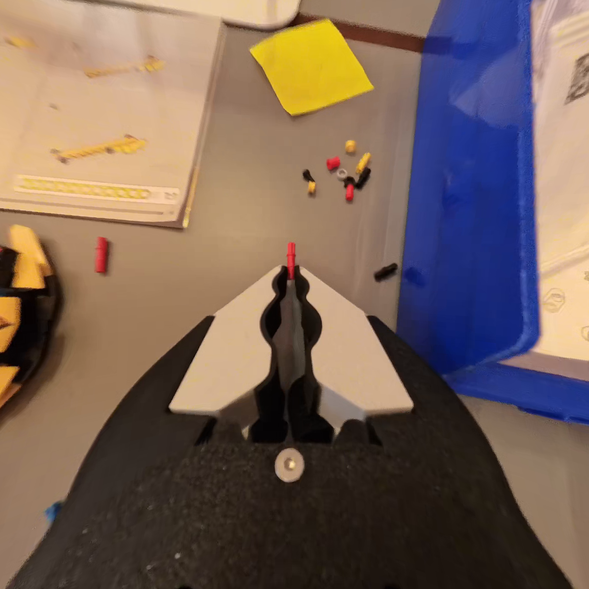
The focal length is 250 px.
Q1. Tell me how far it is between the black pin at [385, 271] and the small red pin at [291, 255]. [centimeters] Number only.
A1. 6.4

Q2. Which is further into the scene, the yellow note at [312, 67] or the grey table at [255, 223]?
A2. yellow note

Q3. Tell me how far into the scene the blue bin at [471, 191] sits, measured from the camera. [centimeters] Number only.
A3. 9.4

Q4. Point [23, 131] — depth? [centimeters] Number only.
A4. 17.6

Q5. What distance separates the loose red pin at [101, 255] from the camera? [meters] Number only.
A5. 0.156

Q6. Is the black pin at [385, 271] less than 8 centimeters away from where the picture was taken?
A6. No.

